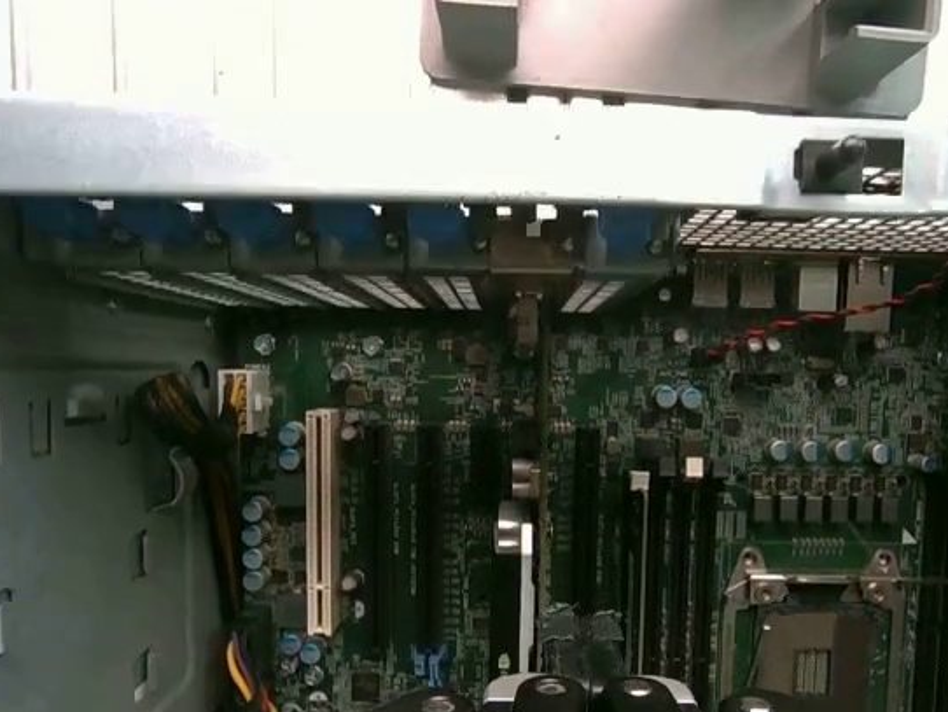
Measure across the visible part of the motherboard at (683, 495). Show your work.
Physical size ≈ 27.3 cm
Edge pixels: (242, 501), (924, 493)
Size in pixels = √((924 - 242)² + (501 - 493)²) = 682 px
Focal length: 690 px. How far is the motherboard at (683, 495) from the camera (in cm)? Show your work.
Depth = focal length × physical size / size in pixels = 690 × 27.3 / 682 = 27.6 cm
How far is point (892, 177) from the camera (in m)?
0.122
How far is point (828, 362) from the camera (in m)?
0.274
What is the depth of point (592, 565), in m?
0.275
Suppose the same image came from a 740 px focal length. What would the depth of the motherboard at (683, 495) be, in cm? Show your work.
Depth = focal length × physical size / size in pixels = 740 × 27.3 / 682 = 29.6 cm
